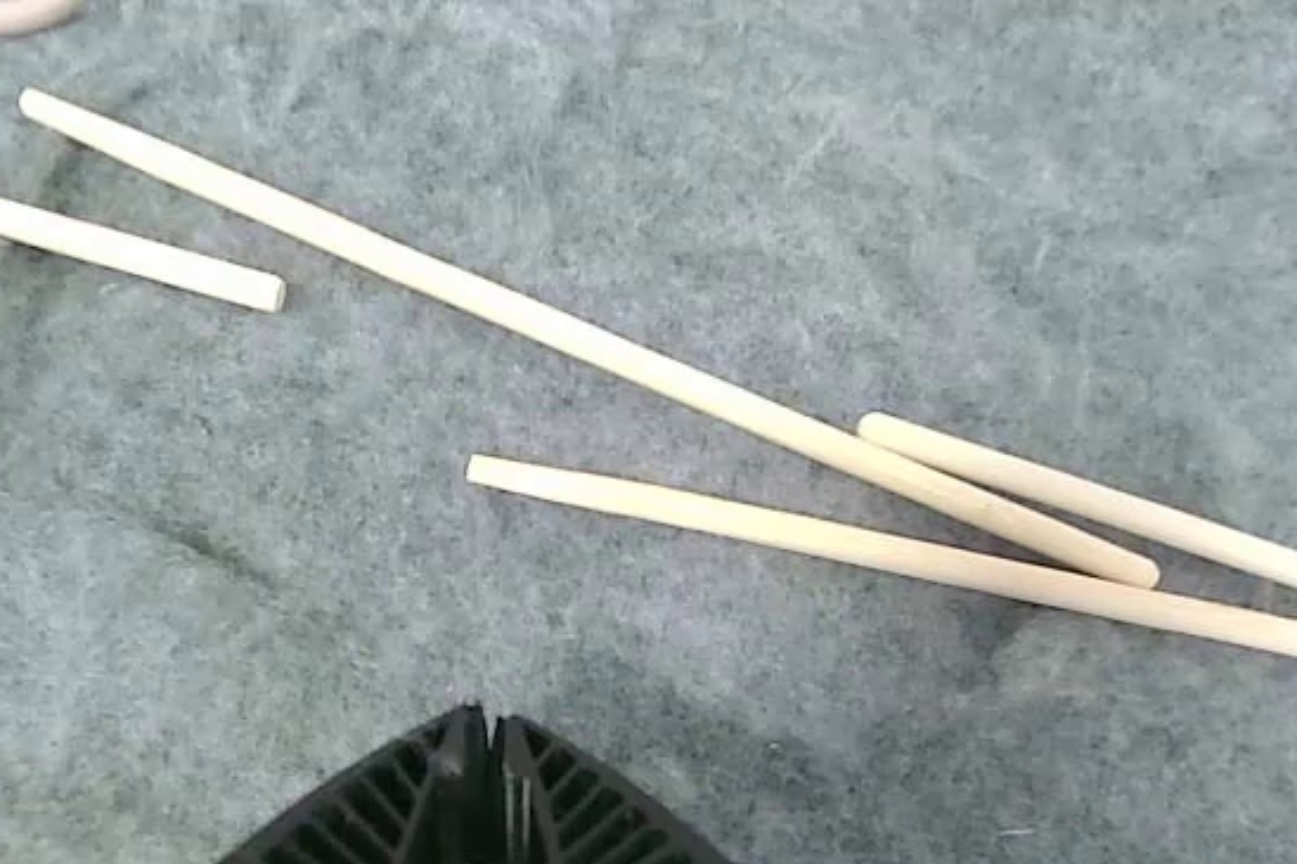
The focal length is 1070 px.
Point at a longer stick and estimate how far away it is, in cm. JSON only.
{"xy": [289, 214], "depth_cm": 17.6}
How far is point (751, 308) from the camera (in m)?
0.178
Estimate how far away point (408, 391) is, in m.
0.171
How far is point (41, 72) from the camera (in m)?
0.182
